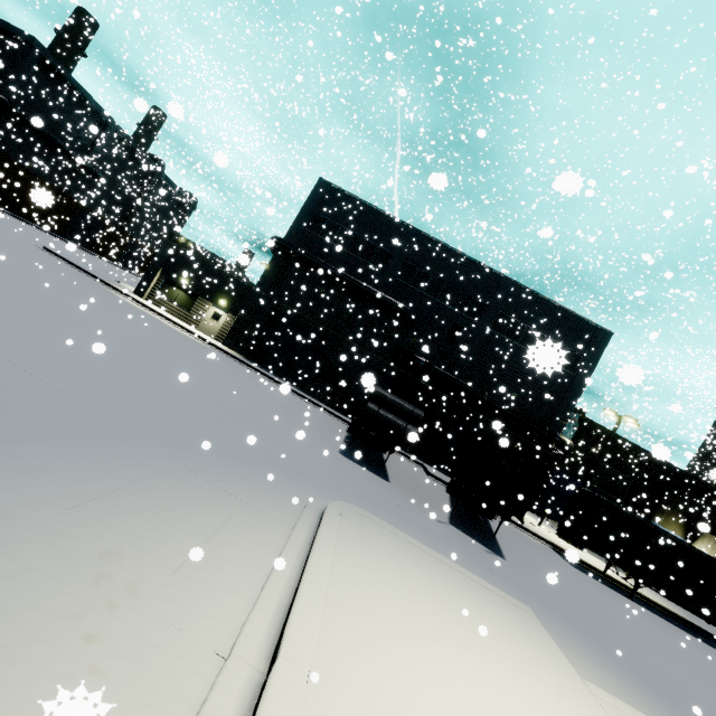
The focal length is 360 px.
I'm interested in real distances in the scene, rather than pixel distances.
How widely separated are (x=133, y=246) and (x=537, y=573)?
221ft

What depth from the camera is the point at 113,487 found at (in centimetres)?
488

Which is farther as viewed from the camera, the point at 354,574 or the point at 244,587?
the point at 354,574

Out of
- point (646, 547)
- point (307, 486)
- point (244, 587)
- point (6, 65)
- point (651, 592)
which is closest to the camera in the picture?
point (244, 587)

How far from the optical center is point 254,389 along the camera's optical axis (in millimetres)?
17812

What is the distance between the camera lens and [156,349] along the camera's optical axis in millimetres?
14477

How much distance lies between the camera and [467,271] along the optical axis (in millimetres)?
27109

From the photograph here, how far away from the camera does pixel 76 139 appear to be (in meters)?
41.8

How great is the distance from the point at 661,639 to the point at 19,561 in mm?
20489

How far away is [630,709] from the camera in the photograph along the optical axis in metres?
6.16

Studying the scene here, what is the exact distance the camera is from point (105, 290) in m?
23.0

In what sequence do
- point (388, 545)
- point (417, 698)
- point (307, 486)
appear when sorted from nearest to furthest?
point (417, 698)
point (388, 545)
point (307, 486)

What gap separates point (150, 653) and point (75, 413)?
473 cm

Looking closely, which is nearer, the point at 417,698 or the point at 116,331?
the point at 417,698

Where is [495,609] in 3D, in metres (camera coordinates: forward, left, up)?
(7.23, -2.77, -5.08)

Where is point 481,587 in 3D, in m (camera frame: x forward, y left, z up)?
(7.96, -2.75, -5.11)

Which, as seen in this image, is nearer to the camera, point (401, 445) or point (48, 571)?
point (48, 571)

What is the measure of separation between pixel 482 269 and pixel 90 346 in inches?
978

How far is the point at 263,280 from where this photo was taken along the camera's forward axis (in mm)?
27234

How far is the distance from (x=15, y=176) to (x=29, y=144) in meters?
3.67

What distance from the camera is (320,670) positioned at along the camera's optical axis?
3.49m

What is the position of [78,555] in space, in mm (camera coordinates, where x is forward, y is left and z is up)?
(3596, 2804, -1983)

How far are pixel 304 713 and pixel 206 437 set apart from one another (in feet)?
20.8
